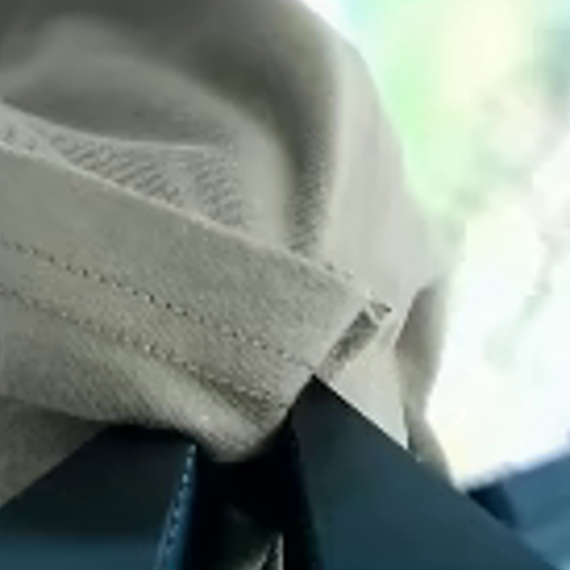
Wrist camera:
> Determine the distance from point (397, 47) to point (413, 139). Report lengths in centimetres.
Just about 4.4 centimetres.
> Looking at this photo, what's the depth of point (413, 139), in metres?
Its depth is about 0.482 metres.
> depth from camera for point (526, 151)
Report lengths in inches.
Its depth is about 20.0 inches.
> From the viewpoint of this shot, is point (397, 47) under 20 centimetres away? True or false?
False
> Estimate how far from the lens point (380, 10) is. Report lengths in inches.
Roughly 18.6 inches.
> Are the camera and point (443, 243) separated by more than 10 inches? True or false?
True
